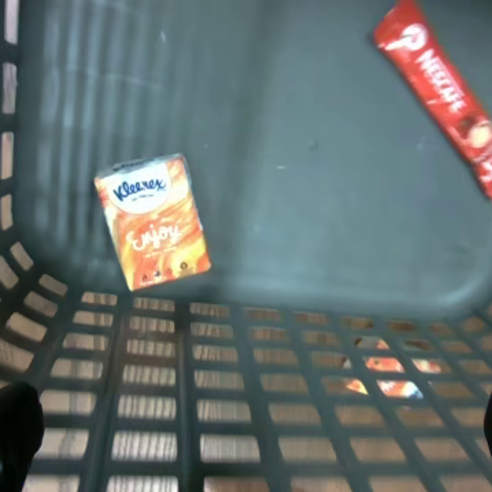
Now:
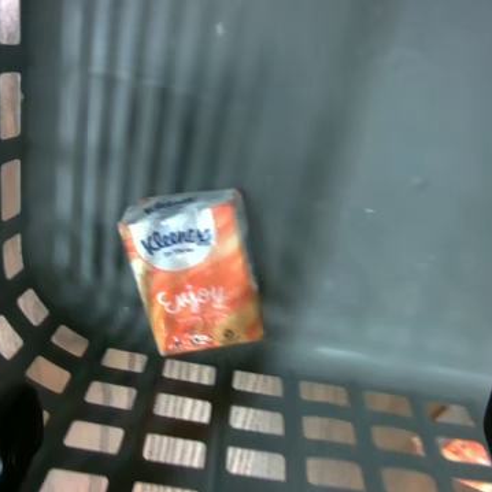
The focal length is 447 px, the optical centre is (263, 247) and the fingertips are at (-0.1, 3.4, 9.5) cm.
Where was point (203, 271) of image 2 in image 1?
[162, 212]
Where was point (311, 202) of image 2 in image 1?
[239, 162]
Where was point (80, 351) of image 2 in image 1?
[62, 292]
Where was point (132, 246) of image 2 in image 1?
[105, 195]
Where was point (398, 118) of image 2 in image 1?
[293, 97]
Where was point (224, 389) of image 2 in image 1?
[183, 314]
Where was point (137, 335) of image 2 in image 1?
[107, 280]
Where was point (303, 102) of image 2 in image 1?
[226, 86]
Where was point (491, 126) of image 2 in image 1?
[356, 102]
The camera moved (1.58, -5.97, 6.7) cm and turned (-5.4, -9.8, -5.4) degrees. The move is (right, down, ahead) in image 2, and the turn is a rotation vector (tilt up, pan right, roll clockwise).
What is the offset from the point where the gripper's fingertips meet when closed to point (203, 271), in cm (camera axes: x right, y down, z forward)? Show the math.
In image 1: (162, 212)
Lens distortion: small
Without the rotation = (162, 212) rotated by (5.4, 9.8, 5.4) degrees = (245, 165)
Shift in y = 165 - 271 = -106 px
Pixels from centre = 165 - 247 = -82 px
Depth = (focal length * move down - pixels from centre * move ahead) / shift = (447 * (-5.97) - (-82) * 6.7) / (-106) = (-2668.59 - (-549.4)) / (-106) = -2119.19 / (-106) = 20.0 cm
Right of the camera = (x - centre x) * depth / focal length = (203 - 263) * 20.0 / 447 = -2.7 cm
Down from the camera = (y - centre y) * depth / focal length = (271 - 247) * 20.0 / 447 = 1.1 cm
From the fingertips = (right, down, depth) - fingertips = (-2.7, 1.1, 20.0) - (-0.1, 3.4, 9.5) = (-2.6, -2.3, 10.5) cm
Between the fingers? no
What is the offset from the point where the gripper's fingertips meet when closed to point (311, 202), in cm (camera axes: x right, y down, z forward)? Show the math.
In image 1: (239, 162)
Lens distortion: small
Without the rotation = (239, 162) rotated by (5.4, 9.8, 5.4) degrees = (326, 118)
Shift in y = 118 - 202 = -84 px
Pixels from centre = 118 - 247 = -129 px
Depth = (focal length * move down - pixels from centre * move ahead) / shift = (447 * (-5.97) - (-129) * 6.7) / (-84) = (-2668.59 - (-864.3)) / (-84) = -1804.29 / (-84) = 21.5 cm
Right of the camera = (x - centre x) * depth / focal length = (311 - 263) * 21.5 / 447 = 2.3 cm
Down from the camera = (y - centre y) * depth / focal length = (202 - 247) * 21.5 / 447 = -2.2 cm
From the fingertips = (right, down, depth) - fingertips = (2.3, -2.2, 21.5) - (-0.1, 3.4, 9.5) = (2.4, -5.6, 12.0) cm
Between the fingers? no
